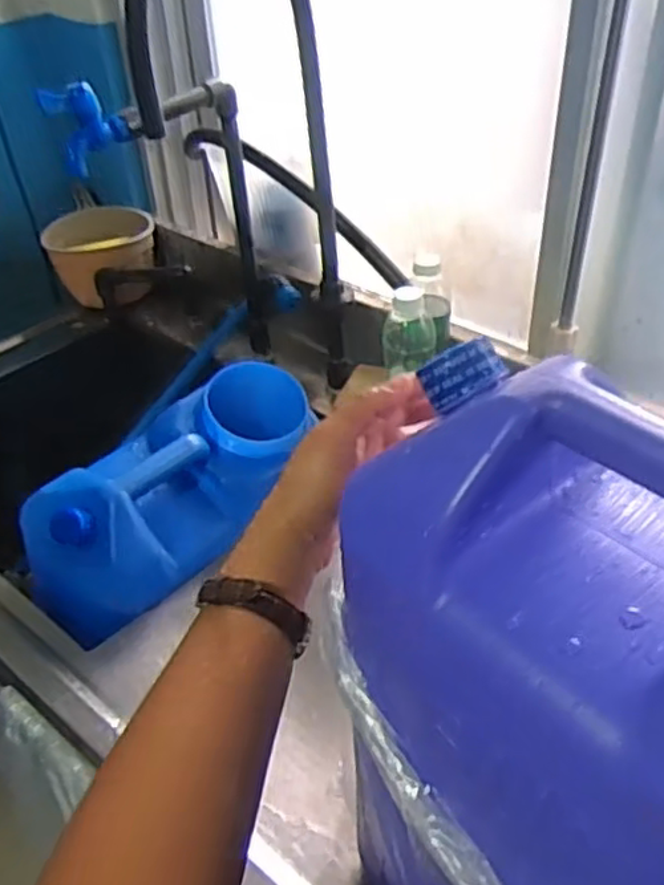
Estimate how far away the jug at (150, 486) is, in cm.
84.5
